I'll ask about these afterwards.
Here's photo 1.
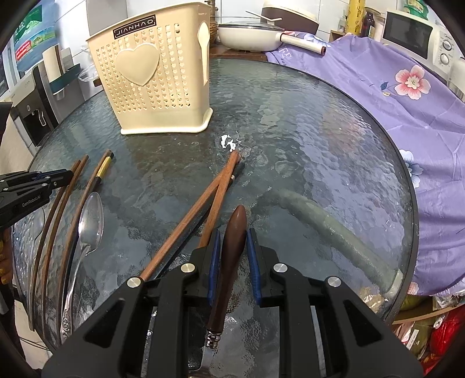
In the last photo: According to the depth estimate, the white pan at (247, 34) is forty-nine centimetres from the camera.
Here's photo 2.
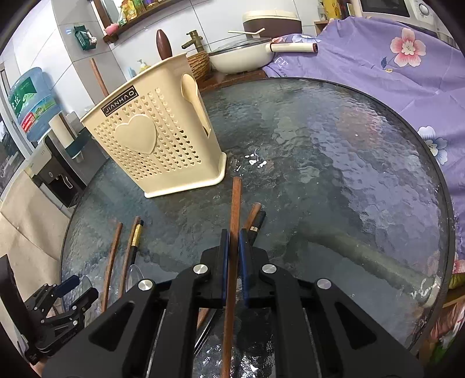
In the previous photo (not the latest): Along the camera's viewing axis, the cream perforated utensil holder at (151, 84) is sixteen centimetres out.
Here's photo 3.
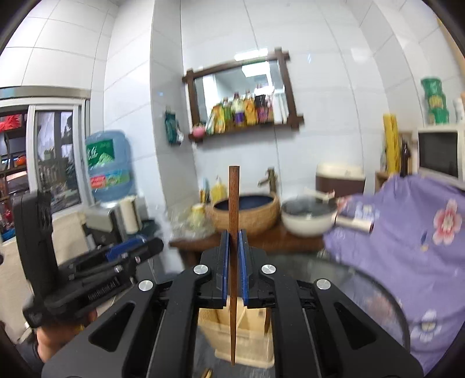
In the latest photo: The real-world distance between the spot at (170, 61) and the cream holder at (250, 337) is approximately one hundred forty-six centimetres.
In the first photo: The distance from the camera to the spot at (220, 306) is nine centimetres.
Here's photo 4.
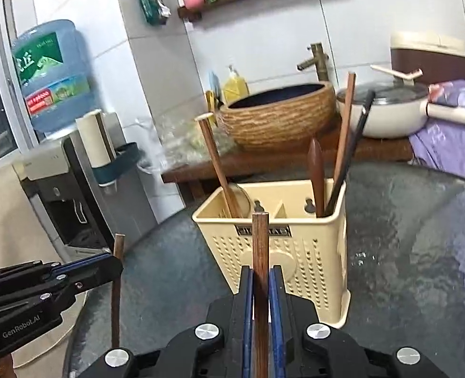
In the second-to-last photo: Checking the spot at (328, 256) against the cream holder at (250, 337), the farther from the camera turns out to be the spot at (328, 256).
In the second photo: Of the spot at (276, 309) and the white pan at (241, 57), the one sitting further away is the white pan at (241, 57).
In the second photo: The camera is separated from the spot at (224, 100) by forty-five centimetres.
